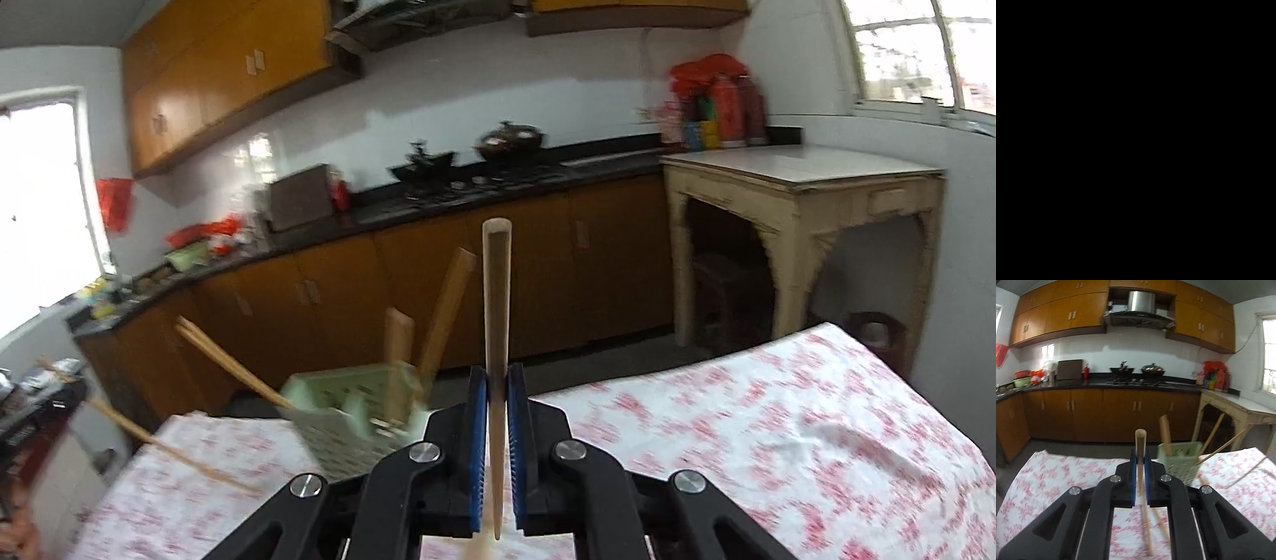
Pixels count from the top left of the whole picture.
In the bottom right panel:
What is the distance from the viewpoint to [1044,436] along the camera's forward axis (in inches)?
58.74

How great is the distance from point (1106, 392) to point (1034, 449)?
3.986 ft

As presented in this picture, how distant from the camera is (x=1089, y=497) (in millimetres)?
68

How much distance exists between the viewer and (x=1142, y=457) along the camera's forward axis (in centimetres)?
11.4

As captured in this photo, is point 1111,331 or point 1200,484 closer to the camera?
point 1200,484

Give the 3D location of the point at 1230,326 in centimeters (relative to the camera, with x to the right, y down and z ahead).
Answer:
(148.6, -150.3, 130.2)

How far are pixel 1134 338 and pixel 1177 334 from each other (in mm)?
619

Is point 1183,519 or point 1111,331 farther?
point 1111,331

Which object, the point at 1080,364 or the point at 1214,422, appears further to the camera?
the point at 1080,364

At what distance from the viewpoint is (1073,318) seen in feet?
3.753

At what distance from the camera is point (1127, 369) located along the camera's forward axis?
1458 millimetres

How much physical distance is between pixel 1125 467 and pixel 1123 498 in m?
0.031

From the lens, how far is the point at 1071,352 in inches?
64.28

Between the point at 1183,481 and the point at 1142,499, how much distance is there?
131 mm

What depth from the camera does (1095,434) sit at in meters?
1.566

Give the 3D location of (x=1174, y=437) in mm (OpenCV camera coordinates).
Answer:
(518, 230, 1714)

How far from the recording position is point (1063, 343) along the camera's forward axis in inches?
61.21
